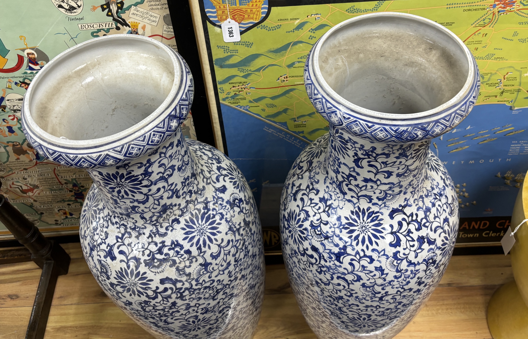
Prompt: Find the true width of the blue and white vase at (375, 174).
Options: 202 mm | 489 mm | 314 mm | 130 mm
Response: 314 mm

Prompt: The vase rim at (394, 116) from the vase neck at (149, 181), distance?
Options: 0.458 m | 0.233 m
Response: 0.458 m

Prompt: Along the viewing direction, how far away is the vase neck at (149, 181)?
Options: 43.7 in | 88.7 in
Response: 43.7 in

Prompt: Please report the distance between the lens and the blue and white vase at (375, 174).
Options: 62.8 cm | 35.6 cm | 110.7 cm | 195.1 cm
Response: 110.7 cm

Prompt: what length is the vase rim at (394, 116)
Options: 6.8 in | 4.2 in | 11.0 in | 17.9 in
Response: 11.0 in

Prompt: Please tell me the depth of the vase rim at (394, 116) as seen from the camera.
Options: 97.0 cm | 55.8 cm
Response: 97.0 cm

